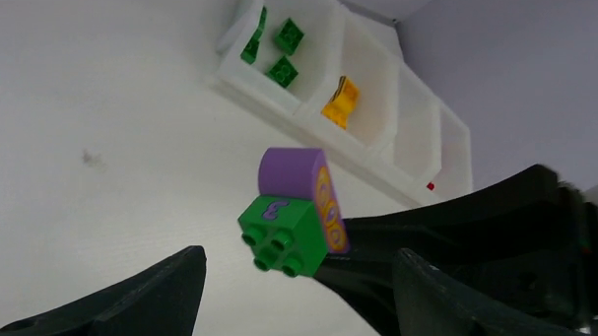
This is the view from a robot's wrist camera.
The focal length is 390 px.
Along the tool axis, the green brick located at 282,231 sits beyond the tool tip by 0.7in.
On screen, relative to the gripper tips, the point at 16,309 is lower.
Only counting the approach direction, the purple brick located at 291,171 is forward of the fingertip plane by 1.7in.
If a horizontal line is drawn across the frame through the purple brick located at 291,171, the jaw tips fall below it.
